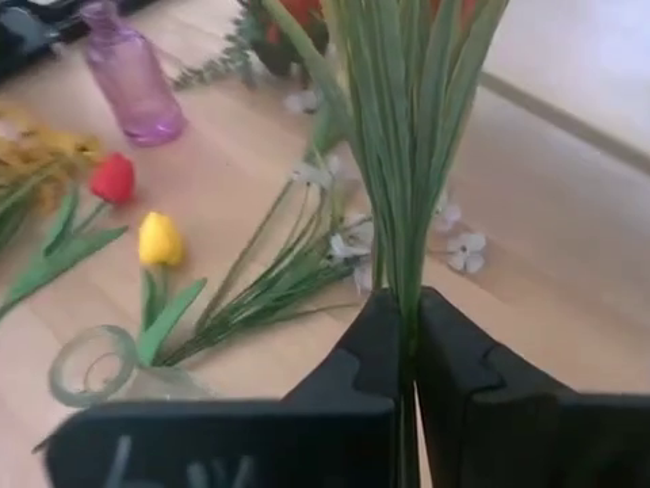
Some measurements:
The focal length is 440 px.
Q1. In terms of depth, which comes first from the camera: the spot at pixel (29, 68) or the spot at pixel (451, 260)?
A1. spot at pixel (451, 260)

Q2. Tell me how far into the scene the spot at pixel (603, 321) sits, measured from the camera. Report lengths in centimetres.
A2. 32.0

Q3. Tell which is farther away: the spot at pixel (473, 115) or the spot at pixel (474, 376).
A3. spot at pixel (473, 115)

Q4. Identify the one closer to the camera: the spot at pixel (241, 415) or the spot at pixel (207, 214).
A4. spot at pixel (241, 415)

Q5. Any idea how far the spot at pixel (473, 115) is from the spot at pixel (603, 321) (centimetres)?
A5. 25.4

Q6. What is the true 3D distance from the spot at pixel (451, 260) to the spot at pixel (474, 376) (centimetres)?
A6. 31.0

